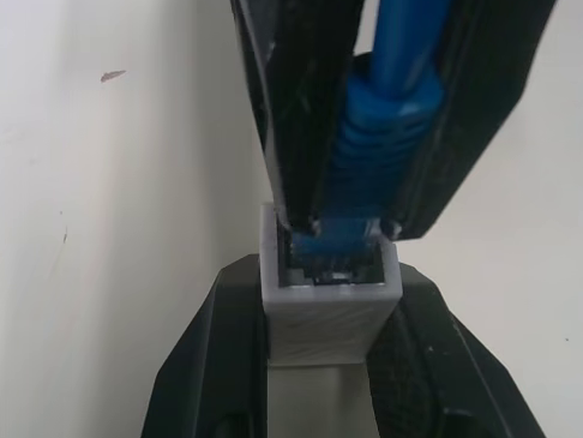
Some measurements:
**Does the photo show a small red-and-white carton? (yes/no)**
No

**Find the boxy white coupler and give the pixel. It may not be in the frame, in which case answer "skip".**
[330, 303]

